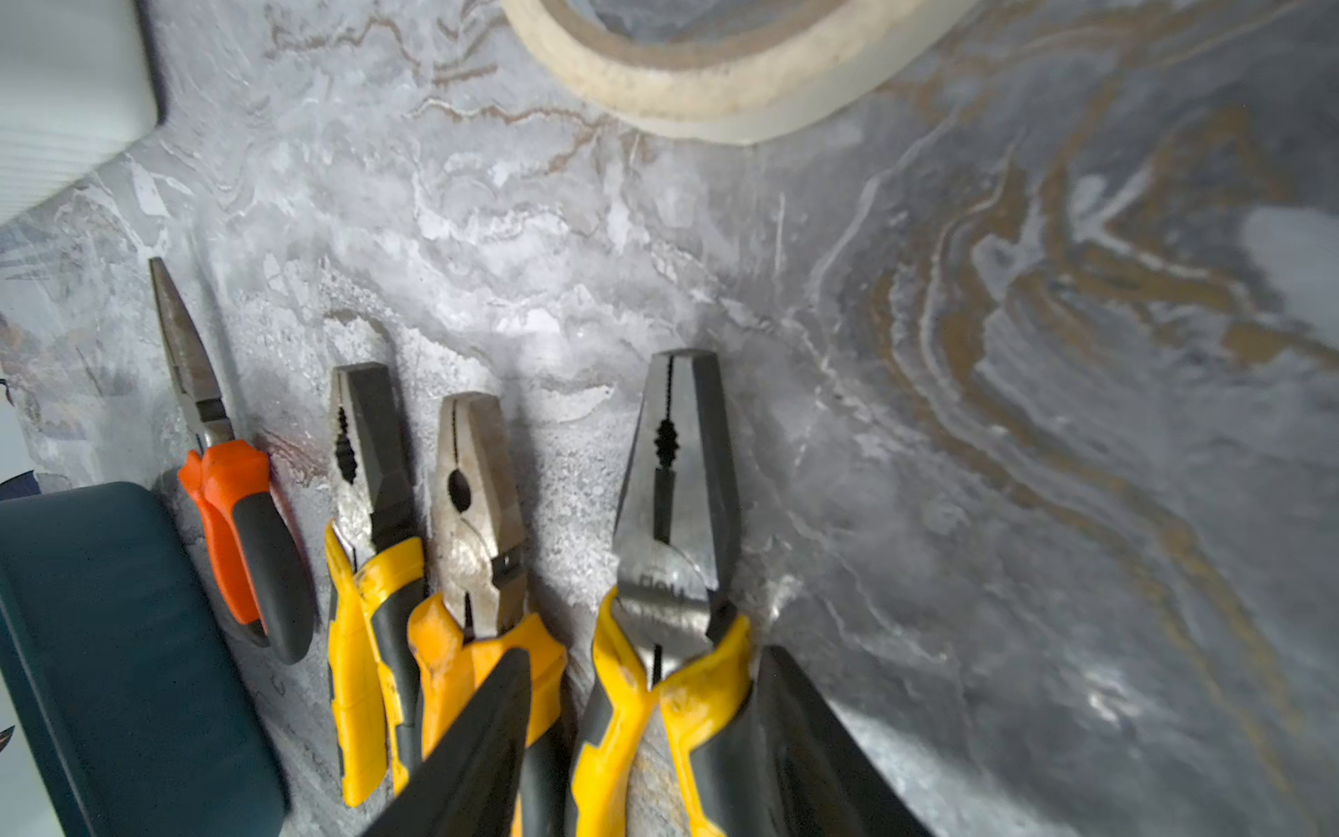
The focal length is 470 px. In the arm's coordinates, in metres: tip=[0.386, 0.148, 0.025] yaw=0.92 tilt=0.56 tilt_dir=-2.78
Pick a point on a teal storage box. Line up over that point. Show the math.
Teal storage box: at (146, 739)
Spot straight below the gripper: (657, 668)
Offset right in the image ≈ -0.280 m
Offset up in the image ≈ -0.129 m
Image right, in the arm's axes = (cos(yaw), sin(yaw)) = (cos(0.92), sin(0.92)) = (0.606, 0.796)
Image up, in the arm's axes = (-sin(yaw), cos(yaw)) = (-0.796, 0.606)
Move = offset right × image right + offset up × image up = -0.280 × (0.606, 0.796) + (-0.129) × (-0.796, 0.606) = (-0.067, -0.301) m
Target = tip + move = (0.386, 0.148) + (-0.067, -0.301) = (0.319, -0.153) m
Length of the move = √((-0.067)² + (-0.301)²) = 0.308 m
Lined up already (within 0.02 m)? 0.308 ≥ 0.02, so no
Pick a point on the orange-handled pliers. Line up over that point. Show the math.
Orange-handled pliers: at (262, 579)
Spot straight below the gripper: (657, 668)
Offset right in the image ≈ -0.180 m
Offset up in the image ≈ -0.030 m, ignoring height (the point only appears above the landing spot because of the viewpoint)
Image right, in the arm's axes = (cos(yaw), sin(yaw)) = (cos(0.92), sin(0.92)) = (0.606, 0.796)
Image up, in the arm's axes = (-sin(yaw), cos(yaw)) = (-0.796, 0.606)
Move = offset right × image right + offset up × image up = -0.180 × (0.606, 0.796) + (-0.030) × (-0.796, 0.606) = (-0.085, -0.161) m
Target = tip + move = (0.386, 0.148) + (-0.085, -0.161) = (0.301, -0.013) m
Length of the move = √((-0.085)² + (-0.161)²) = 0.182 m
Lined up already (within 0.02 m)? 0.182 ≥ 0.02, so no
